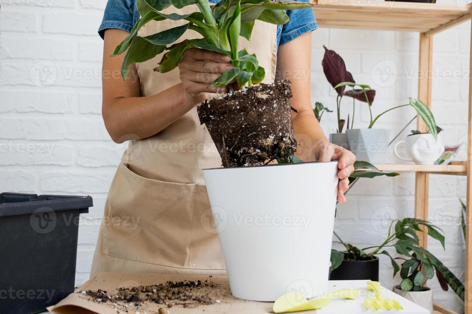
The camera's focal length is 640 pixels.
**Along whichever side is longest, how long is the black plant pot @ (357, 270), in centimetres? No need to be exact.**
13 centimetres.

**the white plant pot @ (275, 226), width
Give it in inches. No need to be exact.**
8 inches.

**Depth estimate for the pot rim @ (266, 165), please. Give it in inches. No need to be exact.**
40 inches.

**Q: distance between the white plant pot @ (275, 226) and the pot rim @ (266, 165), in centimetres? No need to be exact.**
10 centimetres.

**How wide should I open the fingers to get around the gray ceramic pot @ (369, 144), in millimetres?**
120 millimetres.

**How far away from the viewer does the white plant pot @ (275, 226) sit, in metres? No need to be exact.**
1.02 metres.

